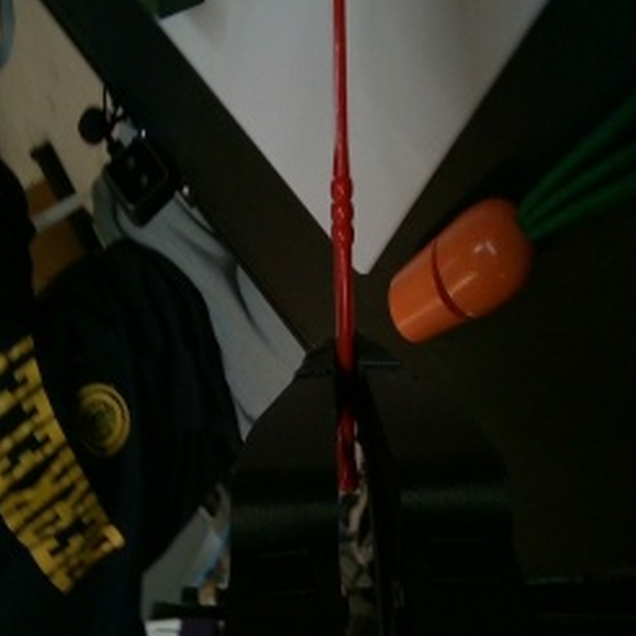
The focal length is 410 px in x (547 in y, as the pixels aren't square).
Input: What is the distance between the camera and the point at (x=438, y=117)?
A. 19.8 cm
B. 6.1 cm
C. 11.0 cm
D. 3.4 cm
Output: A
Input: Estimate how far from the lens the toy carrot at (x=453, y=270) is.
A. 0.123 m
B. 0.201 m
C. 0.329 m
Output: B
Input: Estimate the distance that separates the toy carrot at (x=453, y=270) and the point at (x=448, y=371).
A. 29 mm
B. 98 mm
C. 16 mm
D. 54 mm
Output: B
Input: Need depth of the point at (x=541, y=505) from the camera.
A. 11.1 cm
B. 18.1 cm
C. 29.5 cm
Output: C
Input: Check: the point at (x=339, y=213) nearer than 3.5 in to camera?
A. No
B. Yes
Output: A
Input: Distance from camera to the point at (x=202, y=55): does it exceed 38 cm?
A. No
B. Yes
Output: A
